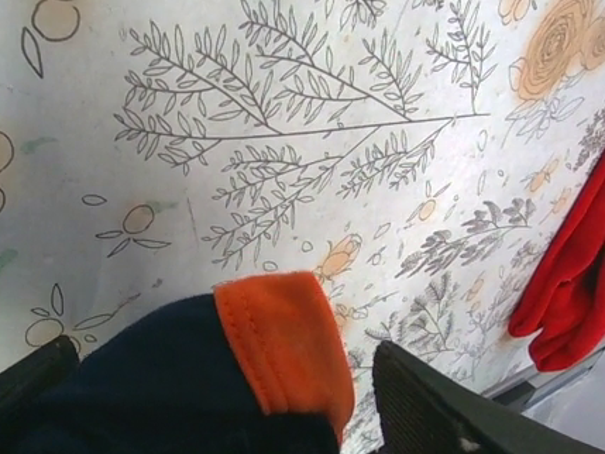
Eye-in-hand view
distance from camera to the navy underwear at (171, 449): 0.10 m.
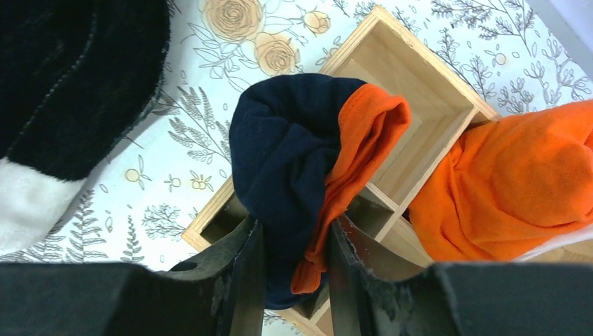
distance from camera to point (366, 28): 0.16 m.
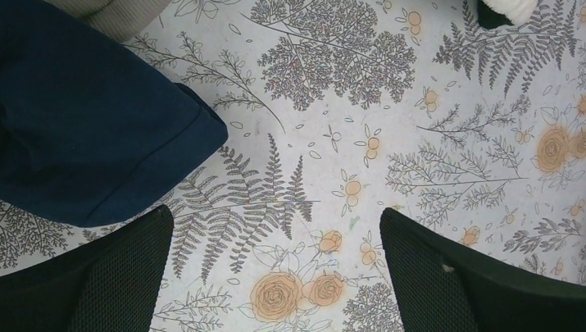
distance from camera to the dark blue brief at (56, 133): 0.18 m.
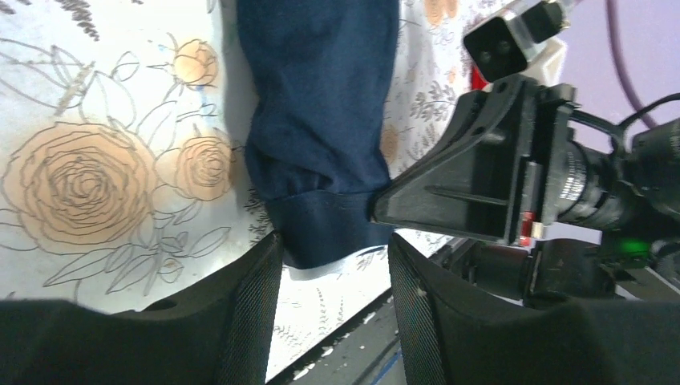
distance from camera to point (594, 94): 0.57 m.
